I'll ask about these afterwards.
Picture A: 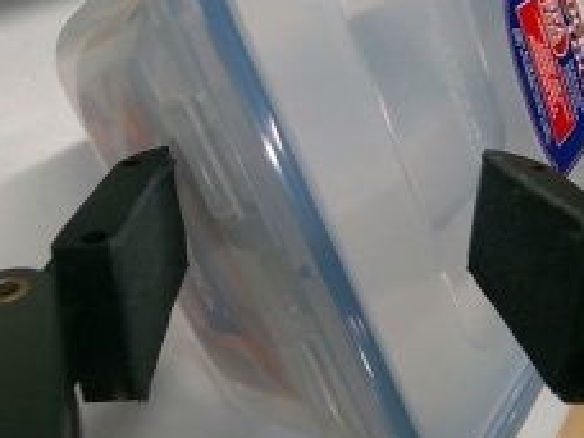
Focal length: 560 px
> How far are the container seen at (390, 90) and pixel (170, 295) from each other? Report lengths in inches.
Around 2.3 inches
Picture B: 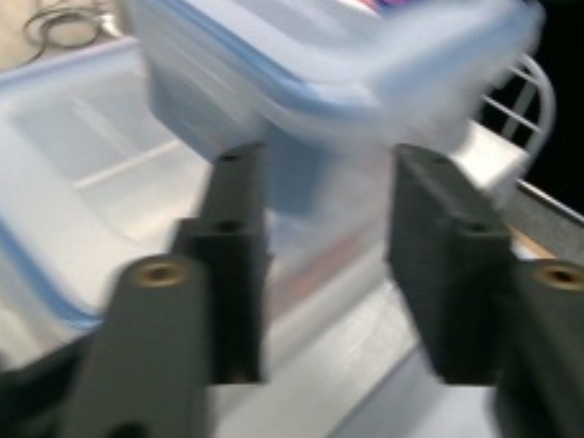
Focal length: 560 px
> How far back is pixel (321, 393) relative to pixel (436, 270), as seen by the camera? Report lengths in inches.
Around 12.7 inches
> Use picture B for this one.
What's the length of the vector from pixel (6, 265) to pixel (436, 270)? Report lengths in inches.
Around 4.9 inches
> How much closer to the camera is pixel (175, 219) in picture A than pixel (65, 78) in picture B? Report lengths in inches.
4.4 inches
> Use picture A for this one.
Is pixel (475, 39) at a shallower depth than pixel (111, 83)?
No
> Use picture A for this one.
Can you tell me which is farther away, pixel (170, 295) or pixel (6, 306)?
Pixel (170, 295)
